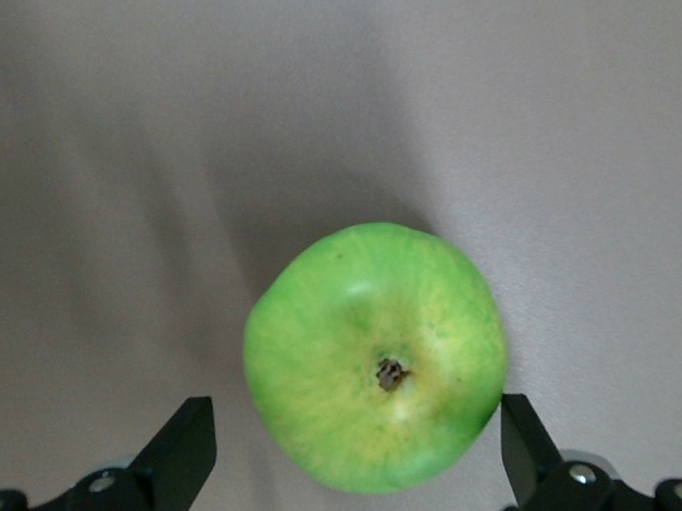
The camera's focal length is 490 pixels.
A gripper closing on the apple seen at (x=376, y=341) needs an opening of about 7.0 cm.
